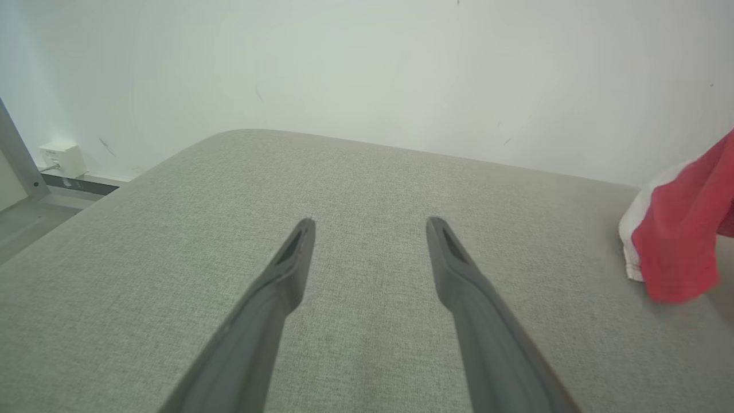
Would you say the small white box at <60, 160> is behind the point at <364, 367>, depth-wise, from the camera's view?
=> Yes
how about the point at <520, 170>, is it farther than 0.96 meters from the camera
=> No
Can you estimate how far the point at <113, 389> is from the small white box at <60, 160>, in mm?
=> 903 millimeters
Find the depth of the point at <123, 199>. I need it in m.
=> 0.297 meters
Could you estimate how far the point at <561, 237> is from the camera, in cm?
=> 29.8 centimeters
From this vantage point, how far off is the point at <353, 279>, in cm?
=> 22.8 centimeters
